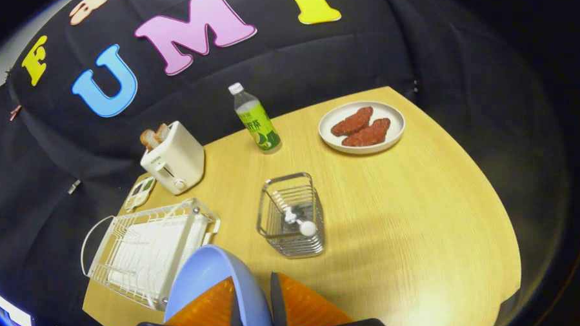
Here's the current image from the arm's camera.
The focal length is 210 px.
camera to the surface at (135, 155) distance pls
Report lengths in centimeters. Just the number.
78
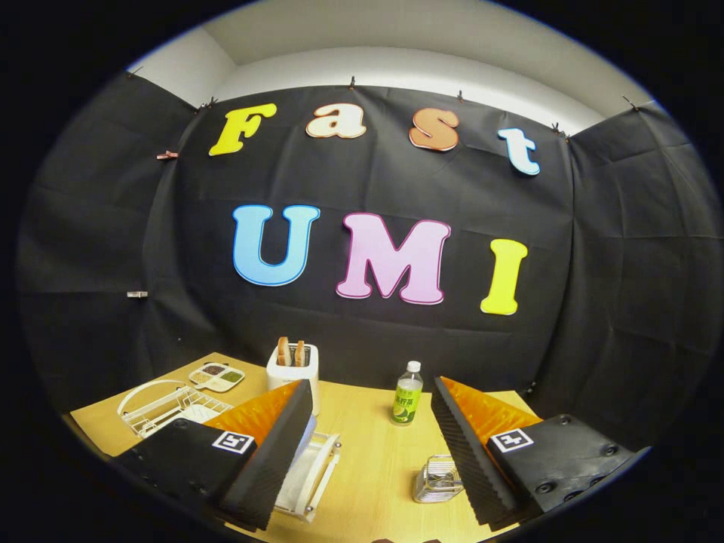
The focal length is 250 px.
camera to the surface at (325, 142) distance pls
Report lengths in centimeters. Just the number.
80
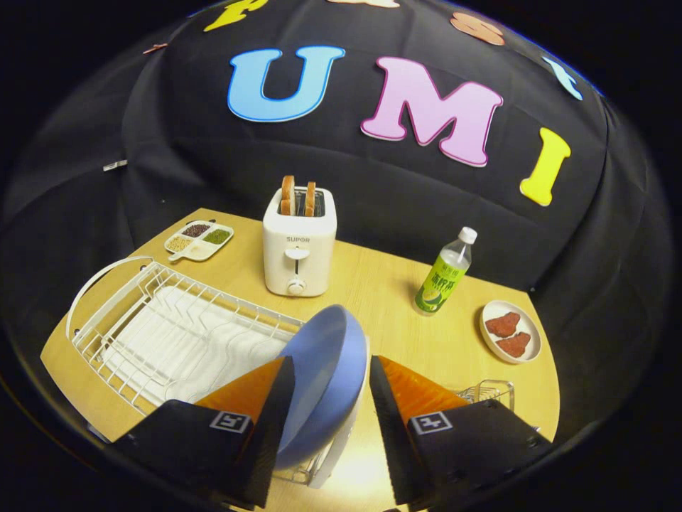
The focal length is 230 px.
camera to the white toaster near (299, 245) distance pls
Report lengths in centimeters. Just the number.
36
